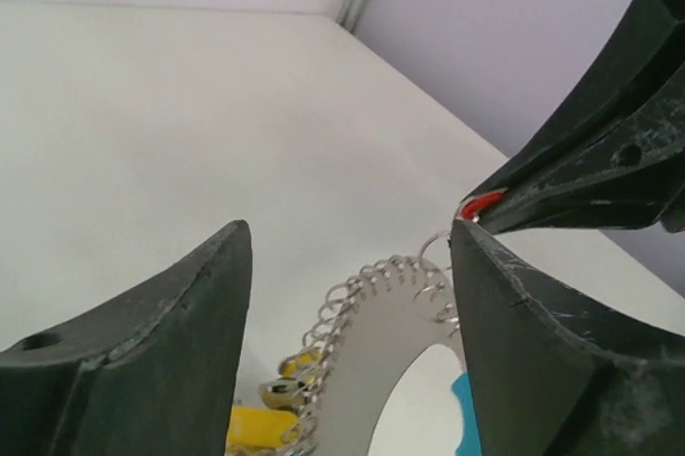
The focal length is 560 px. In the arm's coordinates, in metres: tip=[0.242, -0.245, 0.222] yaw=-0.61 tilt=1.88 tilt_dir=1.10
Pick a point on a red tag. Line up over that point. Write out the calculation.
Red tag: at (479, 203)
Spot straight below the gripper: below the image
Offset right in the image ≈ 0.064 m
Offset up in the image ≈ 0.075 m
Image right, in the arm's axes = (cos(yaw), sin(yaw)) = (cos(-0.61), sin(-0.61)) = (0.820, -0.573)
Image up, in the arm's axes = (-sin(yaw), cos(yaw)) = (0.573, 0.820)
Move = offset right × image right + offset up × image up = 0.064 × (0.820, -0.573) + 0.075 × (0.573, 0.820) = (0.095, 0.025) m
Goal = tip + move = (0.242, -0.245) + (0.095, 0.025) = (0.337, -0.220) m
Length of the move = √(0.095² + 0.025²) = 0.098 m
Already lined up (within 0.02 m)? 0.098 ≥ 0.02, so no
